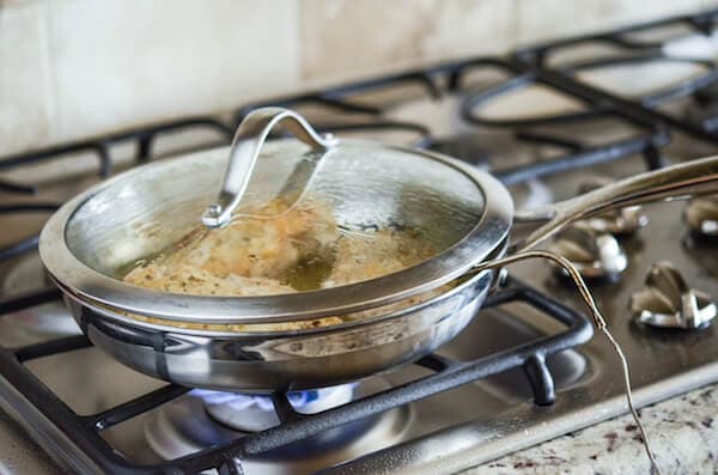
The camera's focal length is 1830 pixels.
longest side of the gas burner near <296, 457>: 149mm
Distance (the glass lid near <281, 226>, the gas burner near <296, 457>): 129mm
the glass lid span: 261mm
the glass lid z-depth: 1007mm
